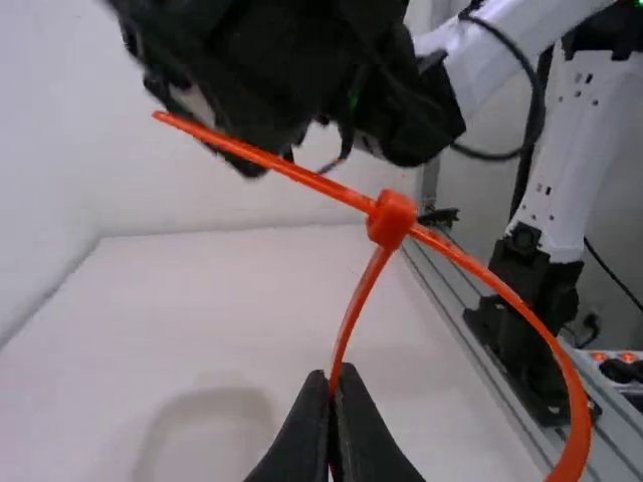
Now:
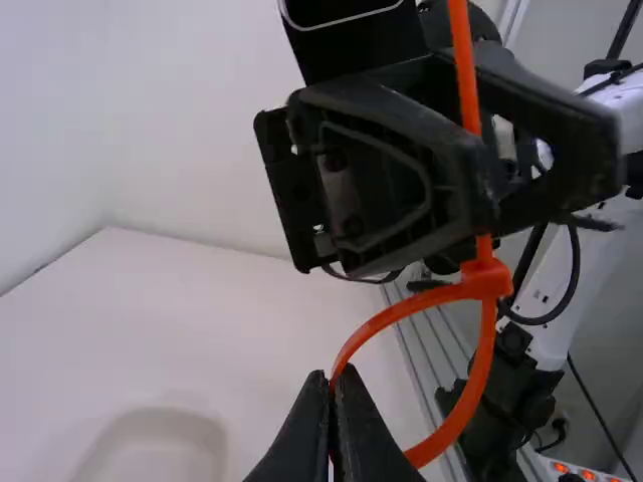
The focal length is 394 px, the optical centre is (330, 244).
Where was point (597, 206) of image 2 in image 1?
[585, 80]
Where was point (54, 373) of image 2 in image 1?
[91, 385]
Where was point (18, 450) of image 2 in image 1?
[77, 460]
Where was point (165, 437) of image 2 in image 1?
[211, 418]
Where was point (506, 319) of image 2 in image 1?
[515, 221]
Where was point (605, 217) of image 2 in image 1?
[594, 89]
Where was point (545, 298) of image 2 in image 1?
[548, 190]
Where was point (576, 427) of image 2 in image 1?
[608, 319]
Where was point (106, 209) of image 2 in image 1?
[98, 221]
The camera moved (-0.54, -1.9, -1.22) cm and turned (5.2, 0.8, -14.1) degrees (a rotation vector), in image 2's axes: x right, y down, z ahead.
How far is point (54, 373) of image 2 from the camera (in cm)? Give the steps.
Match in image 1: (91, 385)
Lens distortion: small
Without the rotation = (91, 385) rotated by (-5.2, -0.8, 14.1) degrees = (43, 361)
Disparity in y = 361 - 373 = -12 px
Pixels from centre = 361 - 244 = 117 px
Depth = (focal length × move down - pixels from centre × move ahead) / disparity = (394 × (-1.9) - 117 × (-1.22)) / (-12) = (-748.6 - (-142.74)) / (-12) = -605.86 / (-12) = 50.5 cm
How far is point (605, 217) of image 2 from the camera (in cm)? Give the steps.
Match in image 1: (594, 89)
Lens distortion: small
Without the rotation = (594, 89) rotated by (-5.2, -0.8, 14.1) degrees = (605, 195)
Disparity in y = 195 - 217 = -22 px
Pixels from centre = 195 - 244 = -49 px
Depth = (focal length × move down - pixels from centre × move ahead) / disparity = (394 × (-1.9) - (-49) × (-1.22)) / (-22) = (-748.6 - 59.78) / (-22) = -808.38 / (-22) = 36.7 cm
